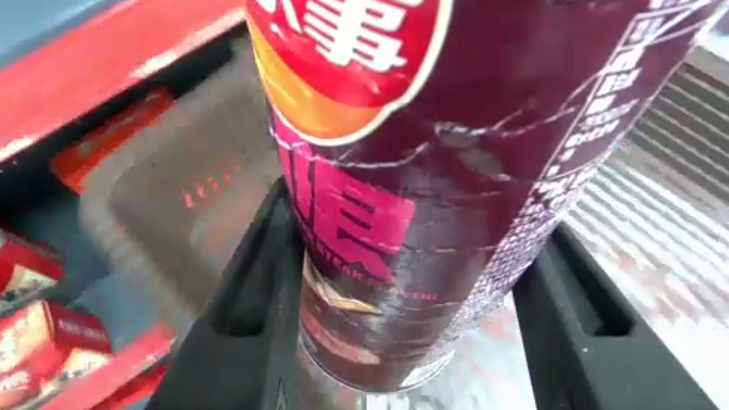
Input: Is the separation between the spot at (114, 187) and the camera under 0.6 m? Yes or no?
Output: Yes
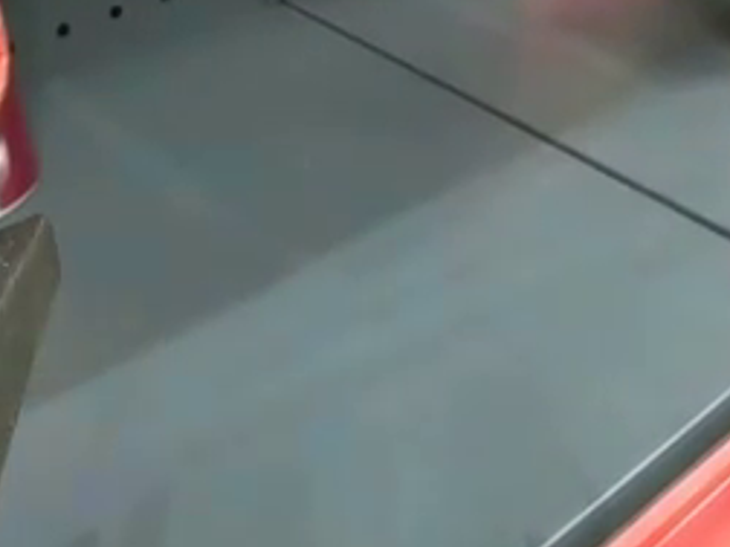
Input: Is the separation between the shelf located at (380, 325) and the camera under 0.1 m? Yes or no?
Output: No
